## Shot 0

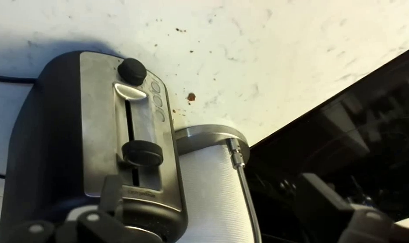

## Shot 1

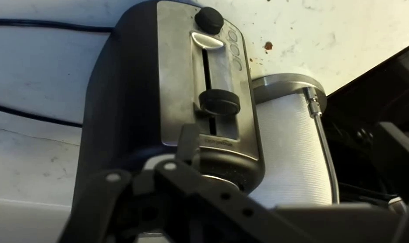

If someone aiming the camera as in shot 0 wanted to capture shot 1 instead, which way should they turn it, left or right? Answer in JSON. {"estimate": "left"}
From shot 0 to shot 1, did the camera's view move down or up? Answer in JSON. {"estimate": "down"}
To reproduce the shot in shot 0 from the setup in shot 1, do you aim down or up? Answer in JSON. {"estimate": "up"}
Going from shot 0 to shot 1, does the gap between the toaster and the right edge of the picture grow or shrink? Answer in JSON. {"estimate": "shrink"}
